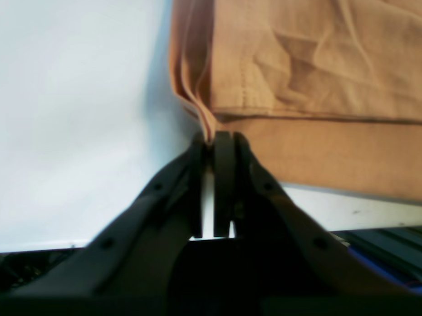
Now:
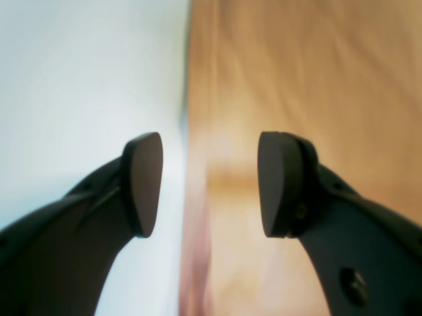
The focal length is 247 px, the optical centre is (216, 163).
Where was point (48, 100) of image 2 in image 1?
out of view
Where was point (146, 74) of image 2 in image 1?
out of view
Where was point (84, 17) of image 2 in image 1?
out of view
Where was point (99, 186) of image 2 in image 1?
on the gripper
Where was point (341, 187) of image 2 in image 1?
on the gripper
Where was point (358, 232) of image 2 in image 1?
on the gripper
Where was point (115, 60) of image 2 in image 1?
out of view
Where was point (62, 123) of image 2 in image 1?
out of view
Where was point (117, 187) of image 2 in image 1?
on the gripper
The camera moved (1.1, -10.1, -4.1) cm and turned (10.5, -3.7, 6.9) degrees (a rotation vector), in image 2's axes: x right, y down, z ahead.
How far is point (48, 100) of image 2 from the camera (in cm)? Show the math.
In image 1: out of view, so can't triangulate
Estimated depth ≈ 16.4 cm
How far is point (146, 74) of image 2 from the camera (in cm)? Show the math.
In image 1: out of view, so can't triangulate
Estimated depth ≈ 17.1 cm
